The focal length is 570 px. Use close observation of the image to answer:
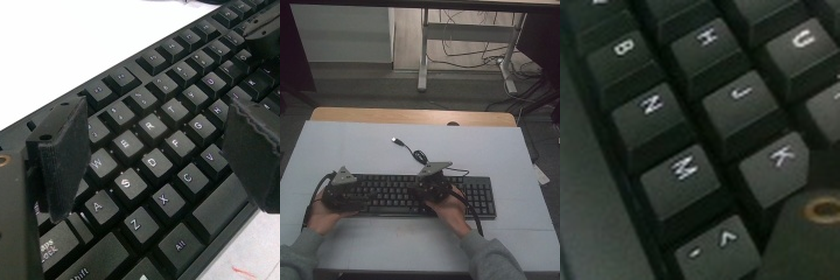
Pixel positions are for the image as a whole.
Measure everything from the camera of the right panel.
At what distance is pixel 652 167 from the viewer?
0.129 meters

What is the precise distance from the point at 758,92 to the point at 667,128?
2.1 centimetres

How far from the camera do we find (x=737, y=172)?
0.121 metres

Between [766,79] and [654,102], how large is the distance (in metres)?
0.026

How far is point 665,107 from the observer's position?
0.133m

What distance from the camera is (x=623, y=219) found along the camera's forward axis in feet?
0.411

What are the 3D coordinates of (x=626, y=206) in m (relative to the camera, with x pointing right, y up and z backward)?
(-0.014, -0.014, -0.127)

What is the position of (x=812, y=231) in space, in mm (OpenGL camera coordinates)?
(13, -11, -64)

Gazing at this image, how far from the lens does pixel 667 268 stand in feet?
0.396

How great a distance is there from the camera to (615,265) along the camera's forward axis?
0.398ft

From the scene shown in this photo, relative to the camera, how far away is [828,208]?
6.9 centimetres

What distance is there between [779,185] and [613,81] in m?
0.049

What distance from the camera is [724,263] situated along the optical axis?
0.369ft

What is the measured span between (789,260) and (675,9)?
0.320ft

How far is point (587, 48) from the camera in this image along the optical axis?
149 millimetres

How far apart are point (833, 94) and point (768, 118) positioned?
0.015 m

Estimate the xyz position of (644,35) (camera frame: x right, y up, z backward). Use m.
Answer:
(-0.014, 0.027, -0.150)
